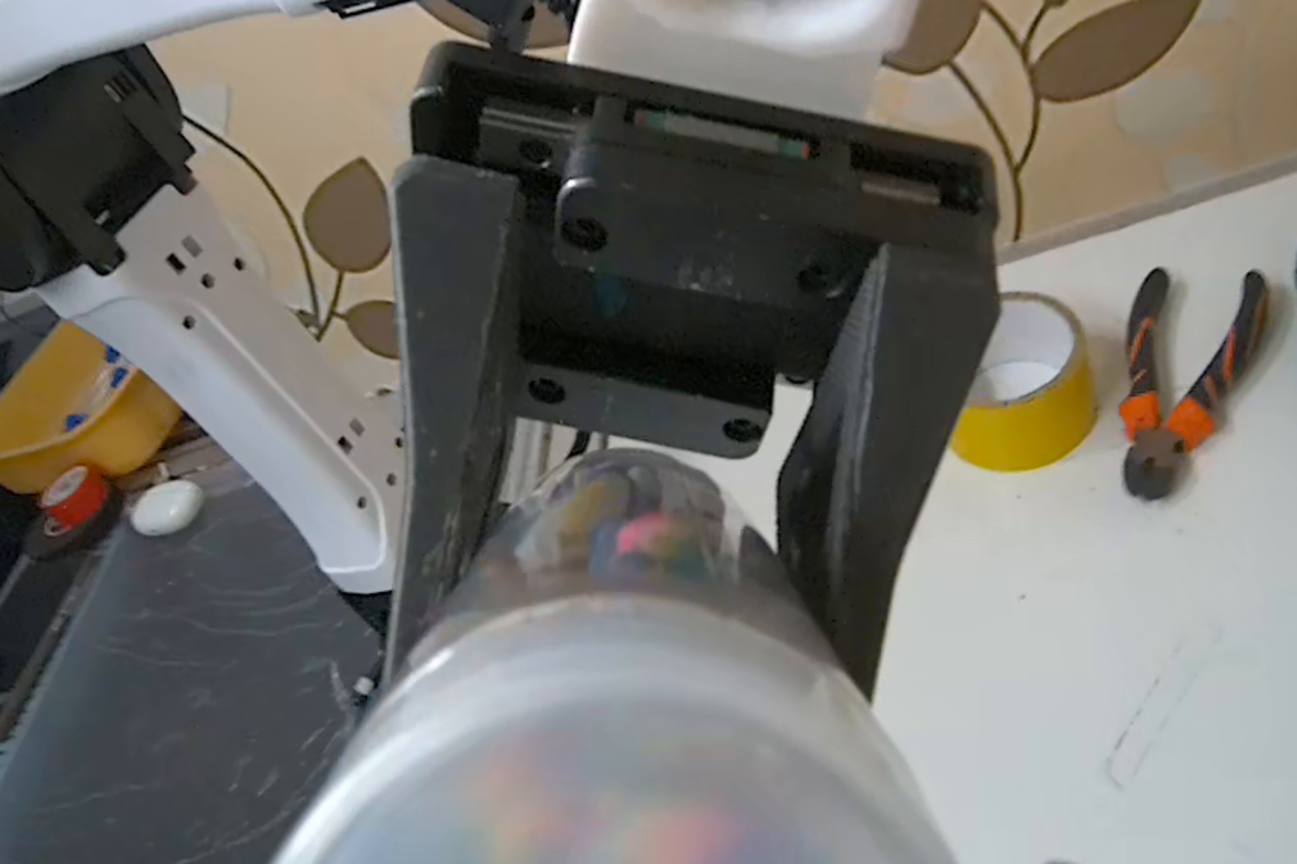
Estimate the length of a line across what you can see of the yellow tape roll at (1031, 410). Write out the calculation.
Real span ≈ 9.3 cm
Edge pixels: (1008, 470), (1065, 307)
Apparent span = √((1065 - 1008)² + (470 - 307)²) = 173 px
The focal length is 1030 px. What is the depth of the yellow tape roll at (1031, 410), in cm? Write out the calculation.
Distance = focal length · real span / apparent span = 1030 · 9.3 / 173 = 55.4 cm
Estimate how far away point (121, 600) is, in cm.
84.7
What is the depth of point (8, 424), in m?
1.059
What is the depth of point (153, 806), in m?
0.669
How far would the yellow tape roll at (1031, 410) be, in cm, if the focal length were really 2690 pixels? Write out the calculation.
Distance = focal length · real span / apparent span = 2690 · 9.3 / 173 = 144.6 cm
